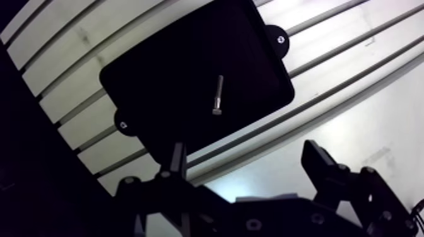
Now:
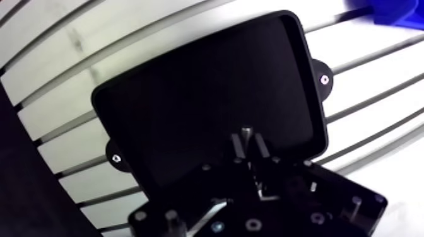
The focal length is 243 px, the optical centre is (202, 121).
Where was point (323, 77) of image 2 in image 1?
[279, 37]
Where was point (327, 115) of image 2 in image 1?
[289, 70]
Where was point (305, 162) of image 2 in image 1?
on the gripper
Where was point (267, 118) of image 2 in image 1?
[237, 76]
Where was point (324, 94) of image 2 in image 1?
[282, 52]
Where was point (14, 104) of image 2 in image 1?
[35, 95]
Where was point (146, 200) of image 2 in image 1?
[152, 160]
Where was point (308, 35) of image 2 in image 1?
[261, 7]
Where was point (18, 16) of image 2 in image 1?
[33, 23]
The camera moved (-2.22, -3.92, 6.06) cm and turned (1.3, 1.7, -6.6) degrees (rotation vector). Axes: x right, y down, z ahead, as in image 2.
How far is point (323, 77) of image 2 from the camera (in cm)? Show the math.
In image 1: (279, 37)
Lens distortion: too large to triangulate
Depth ≈ 20.7 cm
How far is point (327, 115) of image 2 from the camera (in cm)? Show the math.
In image 1: (289, 70)
Lens distortion: too large to triangulate
Depth ≈ 23.2 cm
